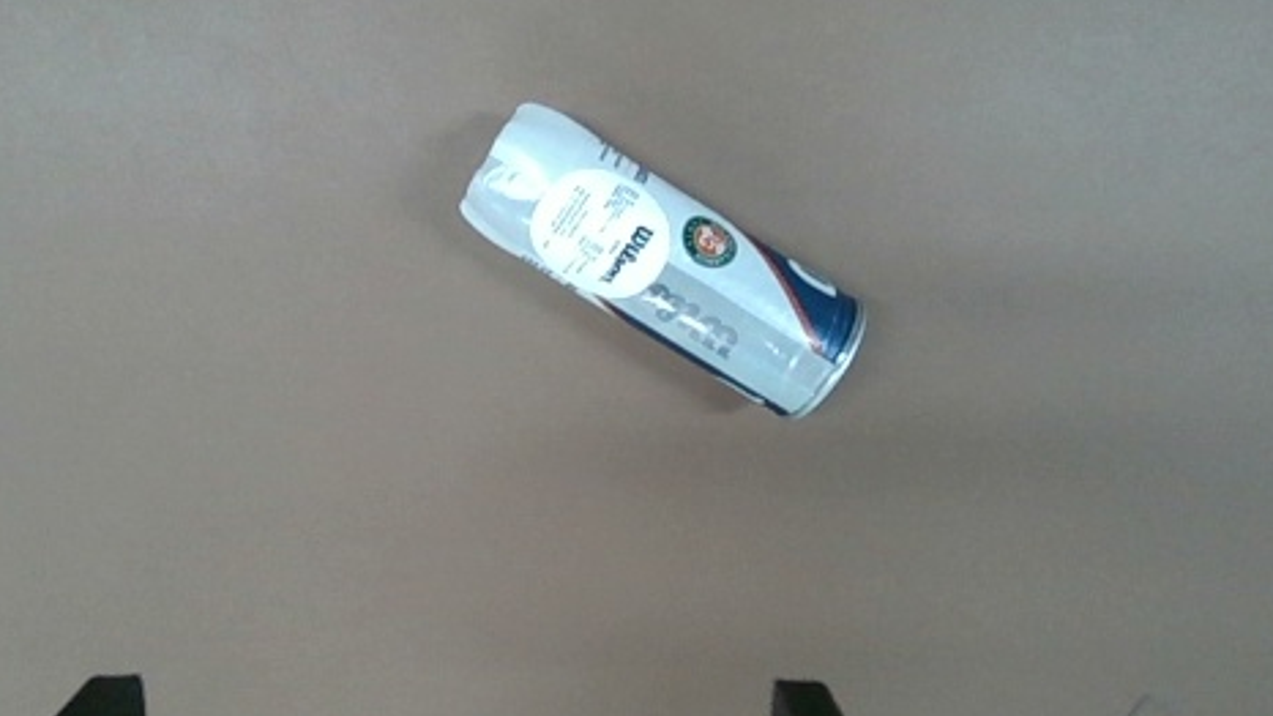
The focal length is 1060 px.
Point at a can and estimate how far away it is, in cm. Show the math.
Pixel: (555, 195)
Edges: (489, 154), (841, 374)
Span in the image = √((841 - 489)² + (374 - 154)²) = 415 px
True span ≈ 21.4 cm
Depth = focal length · true span / span in the image = 1060 · 21.4 / 415 = 54.7 cm
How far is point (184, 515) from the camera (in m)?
0.628
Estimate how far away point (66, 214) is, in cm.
59.8
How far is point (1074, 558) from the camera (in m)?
0.634
